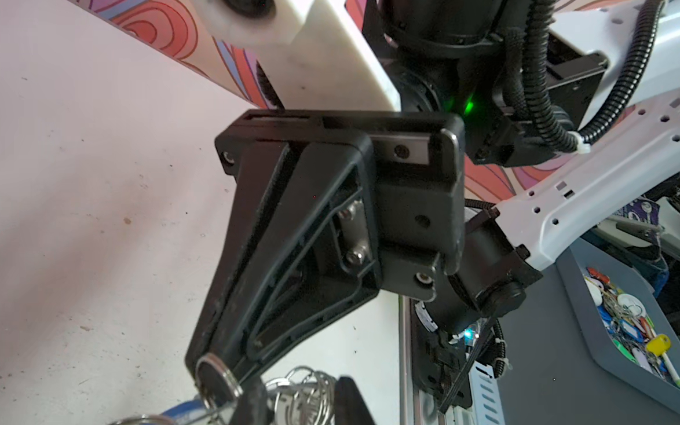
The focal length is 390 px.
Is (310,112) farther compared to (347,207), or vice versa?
(310,112)

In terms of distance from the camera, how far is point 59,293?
0.996ft

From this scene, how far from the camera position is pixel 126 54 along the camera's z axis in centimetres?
54.4

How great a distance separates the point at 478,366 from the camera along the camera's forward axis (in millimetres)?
504

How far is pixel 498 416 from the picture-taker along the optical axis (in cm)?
46.8

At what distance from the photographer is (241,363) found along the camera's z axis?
11.9cm

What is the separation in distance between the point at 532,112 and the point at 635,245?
31.96 inches

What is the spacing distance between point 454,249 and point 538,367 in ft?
1.618

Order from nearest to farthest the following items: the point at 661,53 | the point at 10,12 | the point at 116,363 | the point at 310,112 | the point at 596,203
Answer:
the point at 310,112 → the point at 661,53 → the point at 116,363 → the point at 596,203 → the point at 10,12

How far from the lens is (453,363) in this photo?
1.519ft

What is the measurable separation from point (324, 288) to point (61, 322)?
259 millimetres

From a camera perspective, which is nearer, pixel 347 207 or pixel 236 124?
pixel 347 207

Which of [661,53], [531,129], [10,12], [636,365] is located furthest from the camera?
[636,365]

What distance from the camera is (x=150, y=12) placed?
63.1cm

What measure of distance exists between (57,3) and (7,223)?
0.409 meters

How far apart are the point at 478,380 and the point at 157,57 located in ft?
2.015

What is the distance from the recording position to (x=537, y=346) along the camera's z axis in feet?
1.935

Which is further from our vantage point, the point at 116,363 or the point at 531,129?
the point at 116,363

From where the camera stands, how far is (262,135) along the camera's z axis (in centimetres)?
15.2

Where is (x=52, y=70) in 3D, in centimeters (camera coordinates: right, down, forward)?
(-36.7, -16.9, 45.1)

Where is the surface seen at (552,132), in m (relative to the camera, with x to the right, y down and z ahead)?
(0.111, -0.041, 0.216)

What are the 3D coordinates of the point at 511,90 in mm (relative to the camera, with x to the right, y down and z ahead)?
(88, -60, 209)

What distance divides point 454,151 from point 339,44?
5.2 centimetres
